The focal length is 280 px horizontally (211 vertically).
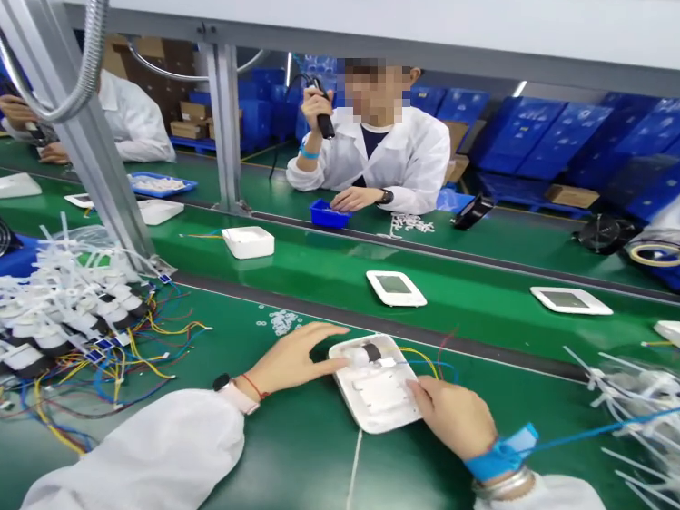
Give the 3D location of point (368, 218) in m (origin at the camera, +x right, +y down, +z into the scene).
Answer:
(0.092, -0.163, 0.966)

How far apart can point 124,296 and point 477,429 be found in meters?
0.501

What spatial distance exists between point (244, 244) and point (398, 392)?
1.517 ft

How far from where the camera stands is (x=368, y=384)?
370 millimetres

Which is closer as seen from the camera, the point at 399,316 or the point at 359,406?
the point at 359,406

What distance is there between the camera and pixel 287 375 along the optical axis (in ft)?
1.051

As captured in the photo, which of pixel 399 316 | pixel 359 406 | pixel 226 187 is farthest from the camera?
pixel 226 187

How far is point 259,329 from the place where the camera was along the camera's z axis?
431 mm

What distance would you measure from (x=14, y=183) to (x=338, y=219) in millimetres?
892

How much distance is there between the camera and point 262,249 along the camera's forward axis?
24.26 inches

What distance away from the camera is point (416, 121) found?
833mm

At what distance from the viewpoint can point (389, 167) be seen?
0.935m

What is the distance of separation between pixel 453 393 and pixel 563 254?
0.979 m

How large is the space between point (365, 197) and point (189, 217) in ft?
1.608

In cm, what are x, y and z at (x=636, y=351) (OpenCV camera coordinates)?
(52.9, 23.0, 56.4)

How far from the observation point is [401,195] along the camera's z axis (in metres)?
0.845

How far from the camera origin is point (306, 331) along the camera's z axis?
359 millimetres

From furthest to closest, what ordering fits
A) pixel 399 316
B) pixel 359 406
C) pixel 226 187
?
1. pixel 226 187
2. pixel 399 316
3. pixel 359 406

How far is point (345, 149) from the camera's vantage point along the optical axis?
0.934m

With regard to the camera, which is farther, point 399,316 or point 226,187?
point 226,187

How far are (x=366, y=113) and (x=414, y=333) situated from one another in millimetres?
710

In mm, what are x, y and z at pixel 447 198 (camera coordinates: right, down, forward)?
(570, -403, 1596)
